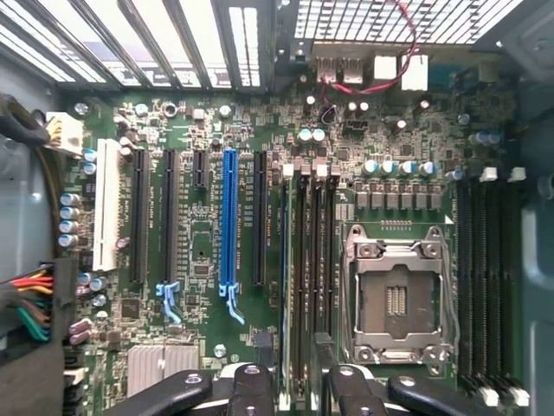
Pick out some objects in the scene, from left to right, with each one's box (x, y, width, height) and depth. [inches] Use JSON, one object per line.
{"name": "multicolored cable bundle", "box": [0, 265, 54, 77], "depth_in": 7.8}
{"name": "green computer motherboard", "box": [66, 84, 454, 331], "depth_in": 9.5}
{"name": "silver metal heatsink", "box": [127, 345, 72, 52], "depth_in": 8.8}
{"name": "red black wire", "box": [321, 0, 97, 102], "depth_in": 8.3}

